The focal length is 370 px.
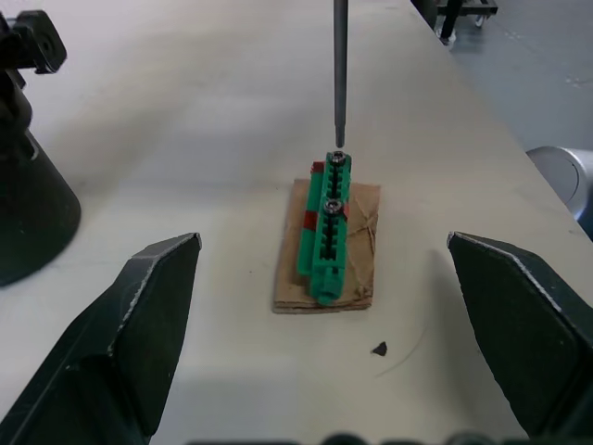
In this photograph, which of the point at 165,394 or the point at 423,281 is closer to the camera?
the point at 165,394

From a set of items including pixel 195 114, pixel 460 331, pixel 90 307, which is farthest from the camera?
pixel 195 114

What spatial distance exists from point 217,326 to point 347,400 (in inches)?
1.52

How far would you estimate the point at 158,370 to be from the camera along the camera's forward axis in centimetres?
7.0

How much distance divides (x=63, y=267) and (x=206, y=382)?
61 mm

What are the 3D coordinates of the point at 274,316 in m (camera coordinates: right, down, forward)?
(-0.005, 0.027, 0.100)

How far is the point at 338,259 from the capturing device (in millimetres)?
93

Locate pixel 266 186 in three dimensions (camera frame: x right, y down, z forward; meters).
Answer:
(-0.010, -0.012, 0.132)

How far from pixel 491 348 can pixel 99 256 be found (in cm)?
11.2

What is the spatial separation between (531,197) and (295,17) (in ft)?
0.594

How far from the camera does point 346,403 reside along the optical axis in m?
0.085

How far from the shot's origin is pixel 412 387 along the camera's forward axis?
0.285 feet

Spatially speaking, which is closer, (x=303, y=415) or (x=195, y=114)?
(x=303, y=415)

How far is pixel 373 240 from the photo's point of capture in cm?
11.2

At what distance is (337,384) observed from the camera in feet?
0.289

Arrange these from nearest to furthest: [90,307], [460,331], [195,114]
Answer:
1. [90,307]
2. [460,331]
3. [195,114]

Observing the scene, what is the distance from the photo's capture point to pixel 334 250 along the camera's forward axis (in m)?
0.095

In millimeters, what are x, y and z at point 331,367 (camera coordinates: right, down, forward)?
(9, 37, 91)

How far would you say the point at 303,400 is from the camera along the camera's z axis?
0.086m

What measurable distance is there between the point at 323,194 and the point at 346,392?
5.4 cm

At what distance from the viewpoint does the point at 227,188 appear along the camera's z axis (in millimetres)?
132

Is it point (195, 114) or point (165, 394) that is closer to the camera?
point (165, 394)
